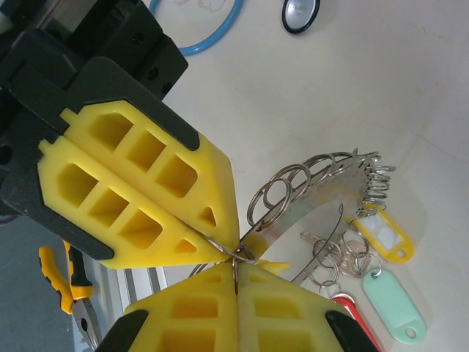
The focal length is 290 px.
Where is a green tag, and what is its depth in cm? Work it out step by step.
Location: (398, 312)
Opposite edges: (380, 316), (408, 297)
Apparent size = sqrt((408 - 380)**2 + (316 - 297)**2) = 34 px
Real size ~ 2.2 cm
Depth = focal length * real size / apparent size = 290 * 2.2 / 34 = 18.8 cm
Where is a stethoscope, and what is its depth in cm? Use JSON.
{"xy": [298, 12], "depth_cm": 27.7}
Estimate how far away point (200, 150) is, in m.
0.088
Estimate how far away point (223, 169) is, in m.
0.093
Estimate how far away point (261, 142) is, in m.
0.270
